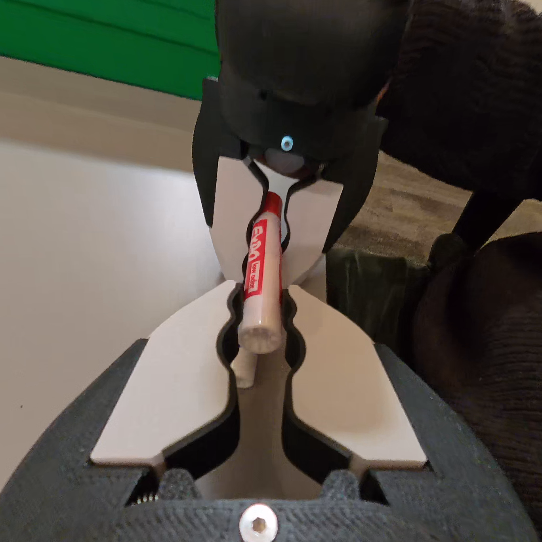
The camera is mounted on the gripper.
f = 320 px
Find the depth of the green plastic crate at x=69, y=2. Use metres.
0.317

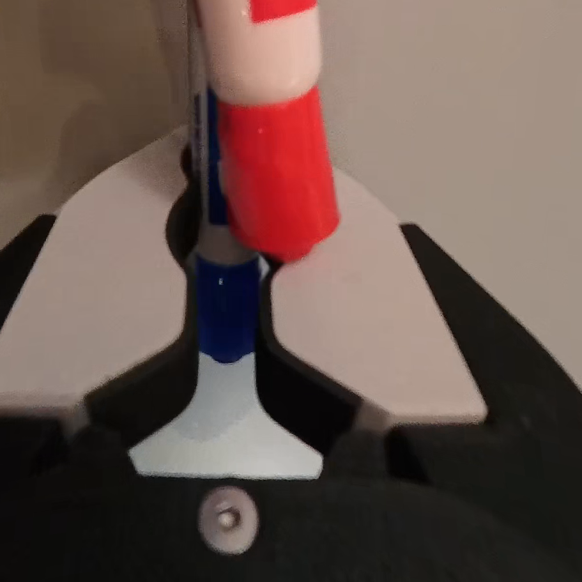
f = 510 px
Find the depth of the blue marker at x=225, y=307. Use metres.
0.120

